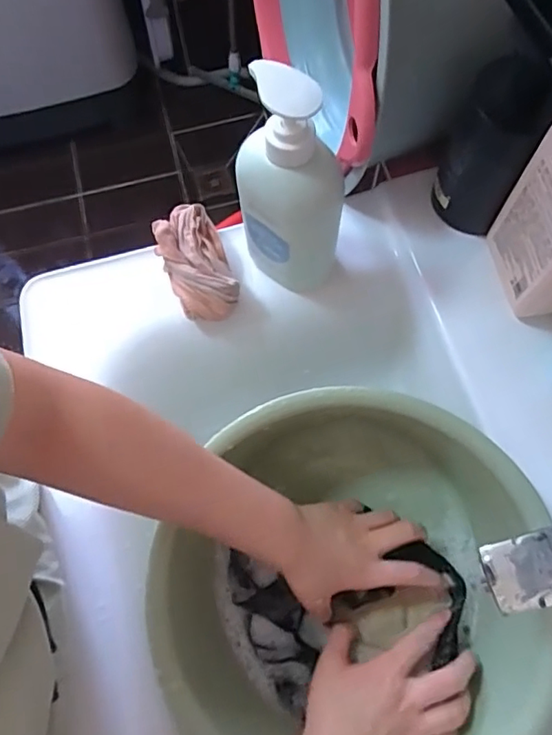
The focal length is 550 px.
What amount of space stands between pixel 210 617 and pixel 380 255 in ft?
1.287

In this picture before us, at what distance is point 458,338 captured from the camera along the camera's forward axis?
1.716ft

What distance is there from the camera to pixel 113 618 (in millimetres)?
446

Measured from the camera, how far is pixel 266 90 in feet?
1.073

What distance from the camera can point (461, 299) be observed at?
1.678 ft

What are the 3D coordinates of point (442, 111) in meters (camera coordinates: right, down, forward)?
(0.153, -0.236, 0.477)

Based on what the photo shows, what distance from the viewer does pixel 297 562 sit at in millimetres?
437

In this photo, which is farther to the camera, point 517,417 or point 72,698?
point 517,417

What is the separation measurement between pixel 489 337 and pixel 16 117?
5.106ft

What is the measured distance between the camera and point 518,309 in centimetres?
47.7

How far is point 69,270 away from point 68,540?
0.252 m

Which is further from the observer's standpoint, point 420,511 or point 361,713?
point 420,511

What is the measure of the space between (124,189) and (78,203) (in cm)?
14.7

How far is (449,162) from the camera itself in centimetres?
45.9

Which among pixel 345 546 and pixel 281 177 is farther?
pixel 345 546

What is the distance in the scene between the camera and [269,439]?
1.714 feet

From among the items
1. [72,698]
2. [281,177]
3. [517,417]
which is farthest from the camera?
[517,417]

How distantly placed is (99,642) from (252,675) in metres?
0.147

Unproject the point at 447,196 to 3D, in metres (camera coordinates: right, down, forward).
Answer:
(0.157, -0.158, 0.487)

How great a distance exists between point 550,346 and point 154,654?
0.410 m

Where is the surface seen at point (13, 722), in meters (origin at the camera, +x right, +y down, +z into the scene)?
(-0.138, 0.183, 0.308)

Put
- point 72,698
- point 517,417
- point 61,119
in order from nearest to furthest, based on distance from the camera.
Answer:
point 72,698 → point 517,417 → point 61,119

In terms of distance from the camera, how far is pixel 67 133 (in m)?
1.630
